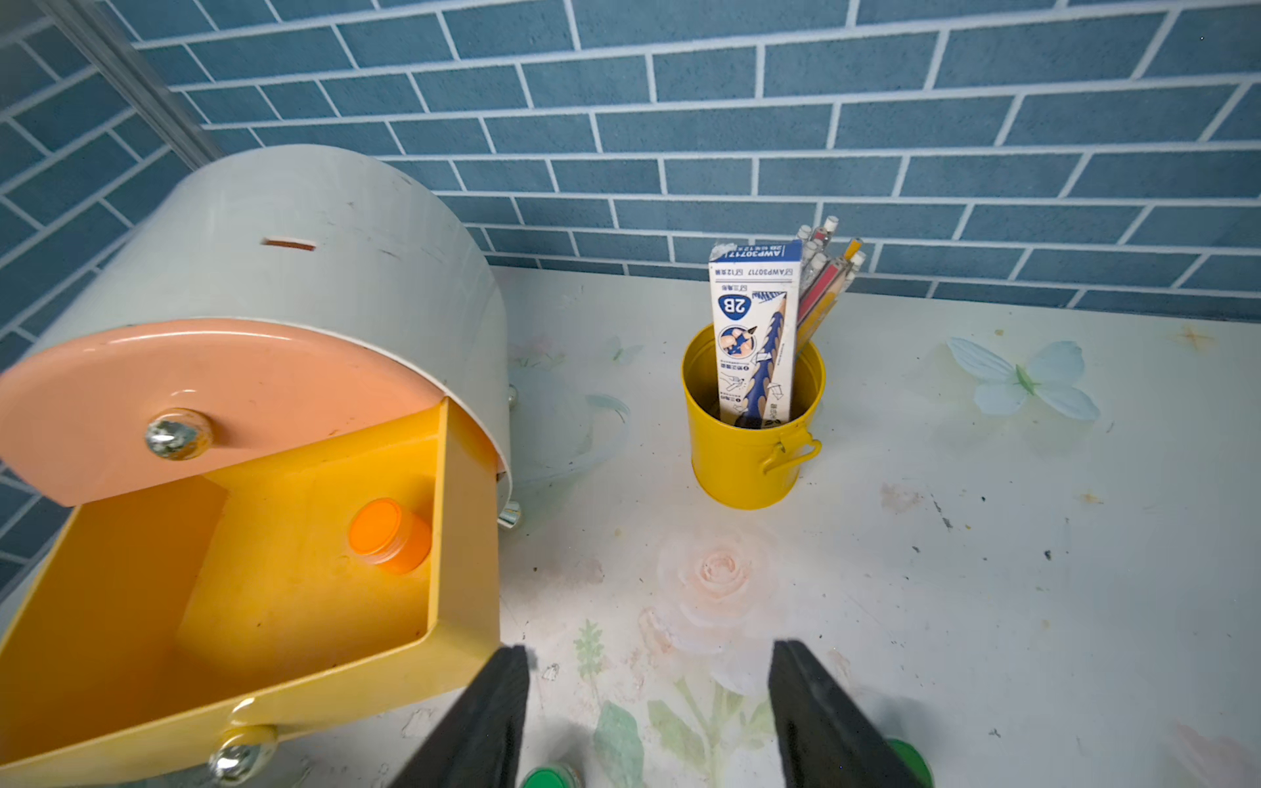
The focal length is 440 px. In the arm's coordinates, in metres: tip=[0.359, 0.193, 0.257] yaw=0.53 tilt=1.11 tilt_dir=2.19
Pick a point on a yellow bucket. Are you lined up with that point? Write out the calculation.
Yellow bucket: pixel (746, 463)
Going straight down, the gripper lands at: (702, 731)
Offset right in the picture ~ 0.046 m
Offset up in the picture ~ 0.141 m
Picture right, in the arm's axes = (cos(yaw), sin(yaw)) = (cos(0.53), sin(0.53)) = (0.863, 0.506)
Picture up, in the arm's axes = (-sin(yaw), cos(yaw)) = (-0.506, 0.863)
Move = offset right * picture right + offset up * picture up = 0.046 * (0.863, 0.506) + 0.141 * (-0.506, 0.863) = (-0.032, 0.145) m
Goal = tip + move = (0.359, 0.193) + (-0.032, 0.145) = (0.327, 0.338) m
Distance to move = sqrt((-0.032)**2 + 0.145**2) = 0.148 m
Lined up (within 0.02 m)? 0.148 >= 0.02, so no
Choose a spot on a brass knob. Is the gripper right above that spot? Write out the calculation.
Brass knob: pixel (181, 433)
Going straight down, the gripper lands at: (702, 731)
Offset right in the picture ~ -0.222 m
Offset up in the picture ~ 0.095 m
Picture right, in the arm's axes = (cos(yaw), sin(yaw)) = (cos(0.53), sin(0.53)) = (0.863, 0.506)
Picture up, in the arm's axes = (-sin(yaw), cos(yaw)) = (-0.506, 0.863)
Move = offset right * picture right + offset up * picture up = -0.222 * (0.863, 0.506) + 0.095 * (-0.506, 0.863) = (-0.240, -0.030) m
Goal = tip + move = (0.359, 0.193) + (-0.240, -0.030) = (0.119, 0.163) m
Distance to move = sqrt((-0.240)**2 + (-0.030)**2) = 0.242 m
Lined up (within 0.02 m)? 0.242 >= 0.02, so no
